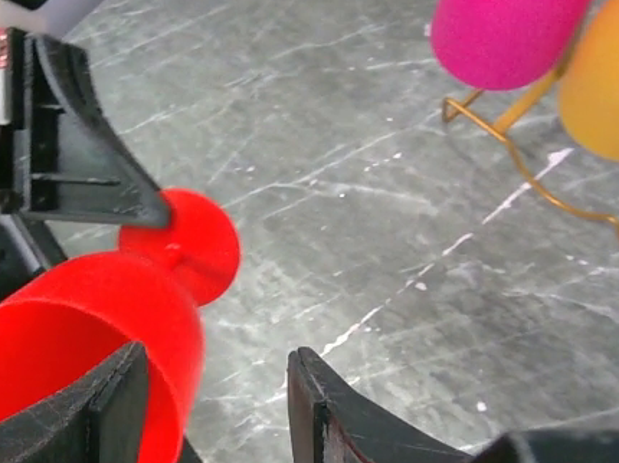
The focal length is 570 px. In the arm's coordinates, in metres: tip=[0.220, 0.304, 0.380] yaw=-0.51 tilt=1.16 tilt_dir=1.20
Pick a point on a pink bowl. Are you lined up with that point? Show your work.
Pink bowl: pixel (514, 0)
Spot straight below the gripper: (368, 408)
Error right in the picture ~ 0.108 m
Error up in the picture ~ 0.191 m
Picture right, in the arm's axes = (cos(yaw), sin(yaw)) = (cos(-0.51), sin(-0.51)) = (0.873, -0.488)
Picture up, in the arm's axes = (-sin(yaw), cos(yaw)) = (0.488, 0.873)
Move = error right * picture right + error up * picture up = 0.108 * (0.873, -0.488) + 0.191 * (0.488, 0.873) = (0.187, 0.114) m
New position = tip + move = (0.220, 0.304) + (0.187, 0.114) = (0.407, 0.418) m
Distance to move = sqrt(0.187**2 + 0.114**2) = 0.219 m
Lined up (within 0.02 m)? 0.219 >= 0.02, so no
